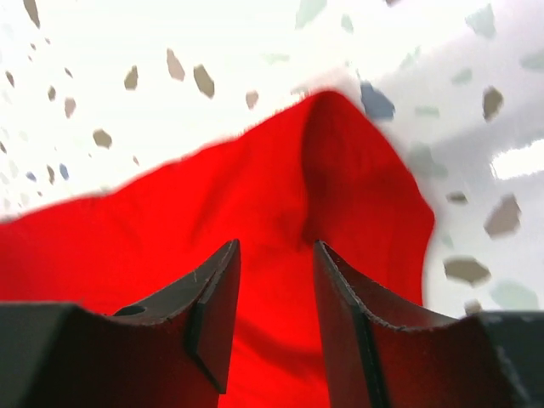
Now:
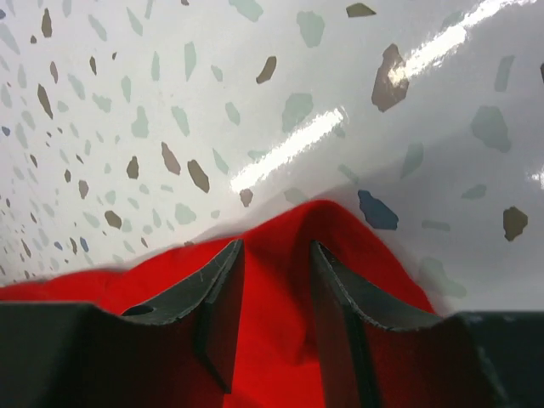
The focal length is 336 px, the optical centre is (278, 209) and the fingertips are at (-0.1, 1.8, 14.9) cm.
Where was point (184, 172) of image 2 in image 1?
[189, 79]
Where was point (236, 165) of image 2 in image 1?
[245, 68]
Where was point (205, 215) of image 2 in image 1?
[206, 122]
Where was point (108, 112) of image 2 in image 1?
[108, 18]
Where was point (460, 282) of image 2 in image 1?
[444, 165]
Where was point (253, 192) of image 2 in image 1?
[259, 93]
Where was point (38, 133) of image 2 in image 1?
[20, 46]
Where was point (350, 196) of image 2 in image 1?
[353, 87]
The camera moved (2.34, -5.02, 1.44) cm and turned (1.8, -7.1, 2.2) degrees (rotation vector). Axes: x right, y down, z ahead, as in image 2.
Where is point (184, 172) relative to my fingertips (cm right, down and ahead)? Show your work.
Same point in image 1: (189, 79)
Lens distortion: small
With the camera's turn undone = (189, 79) rotated by (-1.8, 7.1, -2.2) degrees = (229, 97)
Shift in y = 97 - 172 = -75 px
Pixels from centre = 97 - 209 = -112 px
Depth = (focal length * move down - pixels from centre * move ahead) / shift = (336 * (-5.02) - (-112) * 1.44) / (-75) = (-1686.72 - (-161.28)) / (-75) = -1525.44 / (-75) = 20.3 cm
Right of the camera = (x - centre x) * depth / focal length = (184 - 278) * 20.3 / 336 = -5.7 cm
Down from the camera = (y - centre y) * depth / focal length = (172 - 209) * 20.3 / 336 = -2.2 cm
From the fingertips = (right, down, depth) - fingertips = (-5.7, -2.2, 20.3) - (-0.1, 1.8, 14.9) = (-5.6, -4.0, 5.4) cm
Between the fingers? no
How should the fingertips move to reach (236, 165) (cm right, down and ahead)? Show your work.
Same point in image 1: (245, 68)
Lens distortion: small
With the camera's turn undone = (245, 68) rotated by (-1.8, 7.1, -2.2) degrees = (282, 82)
Shift in y = 82 - 165 = -83 px
Pixels from centre = 82 - 209 = -127 px
Depth = (focal length * move down - pixels from centre * move ahead) / shift = (336 * (-5.02) - (-127) * 1.44) / (-83) = (-1686.72 - (-182.88)) / (-83) = -1503.84 / (-83) = 18.1 cm
Right of the camera = (x - centre x) * depth / focal length = (236 - 278) * 18.1 / 336 = -2.3 cm
Down from the camera = (y - centre y) * depth / focal length = (165 - 209) * 18.1 / 336 = -2.4 cm
From the fingertips = (right, down, depth) - fingertips = (-2.3, -2.4, 18.1) - (-0.1, 1.8, 14.9) = (-2.2, -4.2, 3.2) cm
Between the fingers? no
